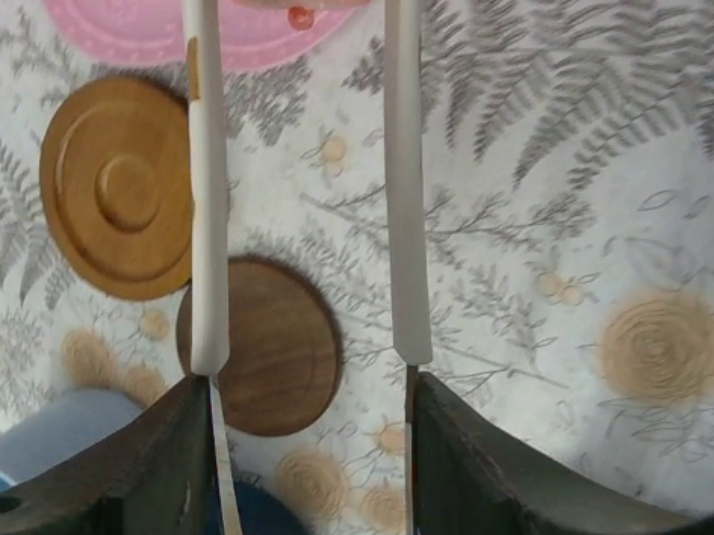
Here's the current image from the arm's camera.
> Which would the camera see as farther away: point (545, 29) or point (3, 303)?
point (3, 303)
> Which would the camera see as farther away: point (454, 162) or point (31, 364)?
point (31, 364)
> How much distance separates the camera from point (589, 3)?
0.242 m
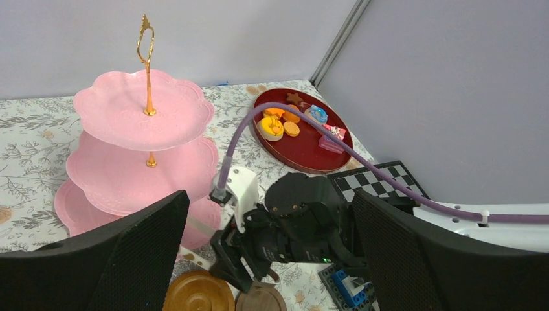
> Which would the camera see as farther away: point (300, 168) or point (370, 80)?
point (370, 80)
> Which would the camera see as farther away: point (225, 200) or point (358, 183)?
point (358, 183)
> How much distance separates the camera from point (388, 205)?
0.116 m
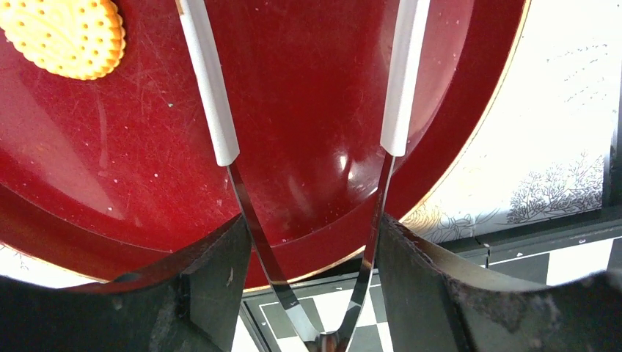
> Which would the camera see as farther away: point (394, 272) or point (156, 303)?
point (394, 272)
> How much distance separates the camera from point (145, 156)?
0.173 m
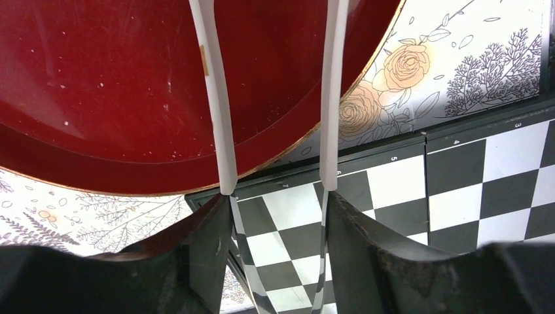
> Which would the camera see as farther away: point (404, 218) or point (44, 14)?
point (404, 218)
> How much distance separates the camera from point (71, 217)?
0.231 m
